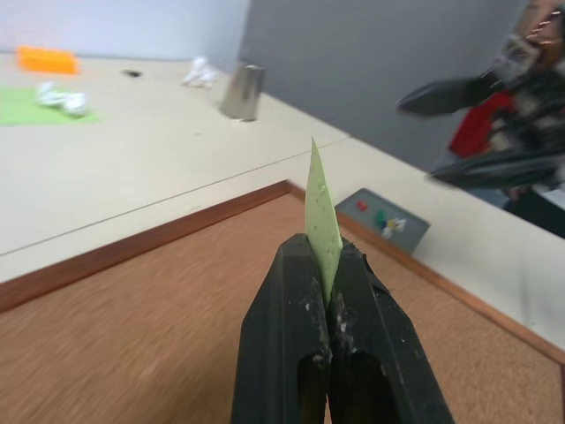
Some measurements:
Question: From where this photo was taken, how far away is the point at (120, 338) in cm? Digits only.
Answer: 17.5

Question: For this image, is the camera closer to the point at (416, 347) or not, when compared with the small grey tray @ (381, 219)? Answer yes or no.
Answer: Yes

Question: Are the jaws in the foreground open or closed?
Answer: Closed

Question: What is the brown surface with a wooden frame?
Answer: A cork board

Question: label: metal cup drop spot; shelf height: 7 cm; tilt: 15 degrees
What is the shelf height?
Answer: 7 cm

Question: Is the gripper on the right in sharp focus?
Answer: No, it's blurry

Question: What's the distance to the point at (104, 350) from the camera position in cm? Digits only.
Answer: 16.7

